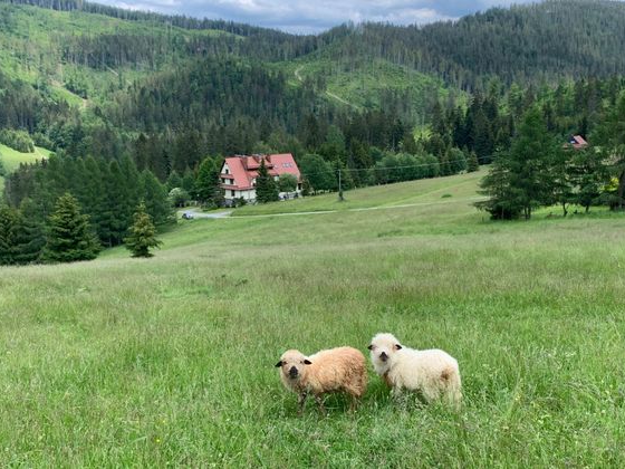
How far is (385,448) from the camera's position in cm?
394

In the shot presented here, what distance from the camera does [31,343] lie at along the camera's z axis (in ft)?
26.0

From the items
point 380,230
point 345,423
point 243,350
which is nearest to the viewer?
point 345,423

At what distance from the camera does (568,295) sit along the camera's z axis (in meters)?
9.36

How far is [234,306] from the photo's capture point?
1064cm

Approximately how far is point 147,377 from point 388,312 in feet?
16.3

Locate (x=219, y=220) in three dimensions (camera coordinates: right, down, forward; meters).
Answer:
(-15.30, -2.28, 74.65)

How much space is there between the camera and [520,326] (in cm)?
759

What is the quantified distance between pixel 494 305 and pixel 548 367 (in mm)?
4146

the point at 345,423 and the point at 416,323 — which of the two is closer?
the point at 345,423

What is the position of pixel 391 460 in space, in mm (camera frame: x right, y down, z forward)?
(645, 1854, 3714)

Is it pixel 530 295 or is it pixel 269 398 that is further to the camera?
pixel 530 295

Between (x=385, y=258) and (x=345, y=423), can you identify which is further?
(x=385, y=258)

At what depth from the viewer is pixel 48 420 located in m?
4.72

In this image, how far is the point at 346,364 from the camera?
5.17 metres

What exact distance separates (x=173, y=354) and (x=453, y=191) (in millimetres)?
77723

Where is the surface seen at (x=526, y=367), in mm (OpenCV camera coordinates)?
(2566, 1602, 5424)

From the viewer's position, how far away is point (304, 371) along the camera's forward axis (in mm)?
5130

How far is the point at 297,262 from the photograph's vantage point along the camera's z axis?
19085mm

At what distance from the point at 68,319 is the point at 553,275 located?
11.7 m

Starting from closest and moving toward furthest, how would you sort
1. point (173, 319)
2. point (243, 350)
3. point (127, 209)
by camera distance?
point (243, 350)
point (173, 319)
point (127, 209)

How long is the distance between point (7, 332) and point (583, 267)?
1390cm

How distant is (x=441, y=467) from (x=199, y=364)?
4085mm
